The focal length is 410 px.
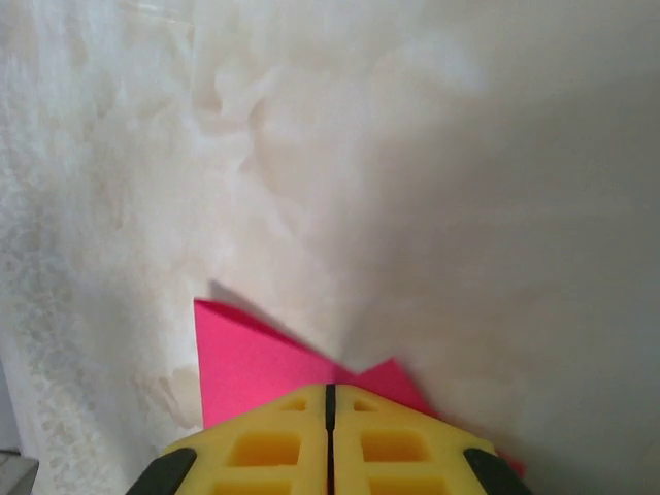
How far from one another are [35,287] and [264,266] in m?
0.283

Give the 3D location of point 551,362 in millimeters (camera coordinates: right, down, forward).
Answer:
(34, 17, 62)

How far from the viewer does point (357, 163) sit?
0.262 ft

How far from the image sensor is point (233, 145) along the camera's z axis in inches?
4.15

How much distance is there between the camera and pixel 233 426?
0.231ft

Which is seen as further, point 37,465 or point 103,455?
point 103,455

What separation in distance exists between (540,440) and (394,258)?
3.9cm

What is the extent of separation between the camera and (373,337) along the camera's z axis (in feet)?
0.279

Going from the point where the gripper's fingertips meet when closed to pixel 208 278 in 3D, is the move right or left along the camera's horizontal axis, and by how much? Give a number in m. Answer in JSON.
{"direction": "left", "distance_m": 0.038}

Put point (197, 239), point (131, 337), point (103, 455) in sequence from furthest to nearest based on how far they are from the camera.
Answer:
point (103, 455)
point (131, 337)
point (197, 239)

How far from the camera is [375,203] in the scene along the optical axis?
0.078 m

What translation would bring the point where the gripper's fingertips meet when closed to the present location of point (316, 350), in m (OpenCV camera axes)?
(-0.004, -0.012, 0.005)

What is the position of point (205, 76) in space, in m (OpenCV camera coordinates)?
(-0.033, -0.047, 0.108)

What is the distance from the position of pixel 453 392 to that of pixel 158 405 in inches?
5.74

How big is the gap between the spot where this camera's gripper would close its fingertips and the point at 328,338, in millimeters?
15

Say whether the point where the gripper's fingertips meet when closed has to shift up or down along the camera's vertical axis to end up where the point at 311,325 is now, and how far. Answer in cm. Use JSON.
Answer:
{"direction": "up", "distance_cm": 1.8}

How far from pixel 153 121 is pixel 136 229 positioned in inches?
1.79

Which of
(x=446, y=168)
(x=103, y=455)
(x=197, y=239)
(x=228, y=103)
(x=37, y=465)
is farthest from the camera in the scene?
(x=103, y=455)

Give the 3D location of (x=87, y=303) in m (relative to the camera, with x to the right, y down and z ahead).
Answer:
(-0.132, 0.028, 0.218)

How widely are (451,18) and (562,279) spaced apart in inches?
1.71

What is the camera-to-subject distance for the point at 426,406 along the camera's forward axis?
0.079 metres

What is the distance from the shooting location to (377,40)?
72 millimetres

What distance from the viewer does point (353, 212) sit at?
8.3 centimetres

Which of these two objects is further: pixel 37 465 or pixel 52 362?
pixel 52 362

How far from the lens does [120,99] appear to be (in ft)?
0.480

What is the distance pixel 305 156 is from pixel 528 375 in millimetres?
60

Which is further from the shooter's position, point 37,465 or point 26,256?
point 26,256
